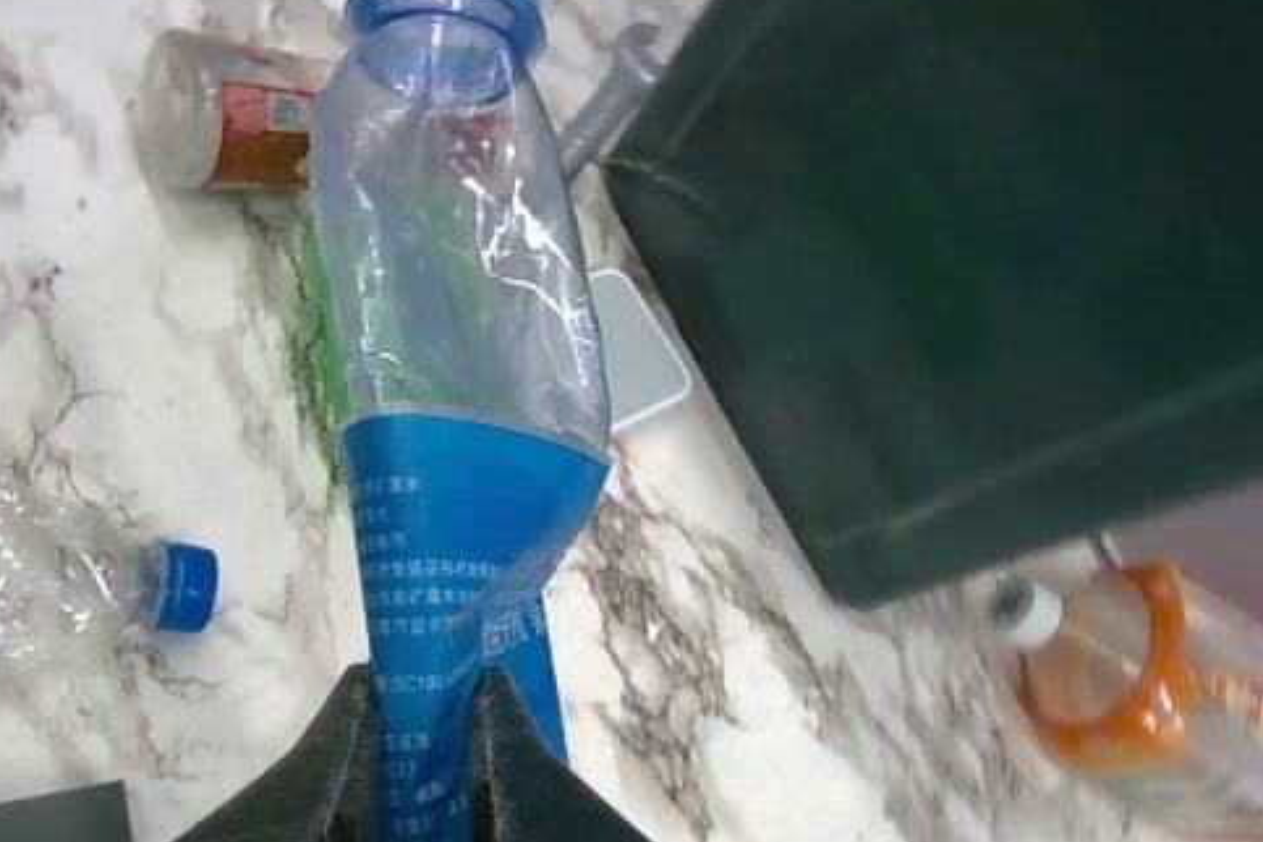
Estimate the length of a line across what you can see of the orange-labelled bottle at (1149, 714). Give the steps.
True size ≈ 11.9 cm
Endpoints: (1149, 568), (1149, 814)
Apparent size = 814 - 568 = 246 px
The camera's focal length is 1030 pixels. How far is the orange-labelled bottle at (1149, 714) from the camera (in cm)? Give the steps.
Distance = focal length × true size / apparent size = 1030 × 11.9 / 246 = 49.8 cm
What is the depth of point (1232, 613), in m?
0.498
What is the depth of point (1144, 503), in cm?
34.0
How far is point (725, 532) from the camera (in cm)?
47.3
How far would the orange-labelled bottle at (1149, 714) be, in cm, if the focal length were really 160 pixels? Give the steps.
Distance = focal length × true size / apparent size = 160 × 11.9 / 246 = 7.7 cm
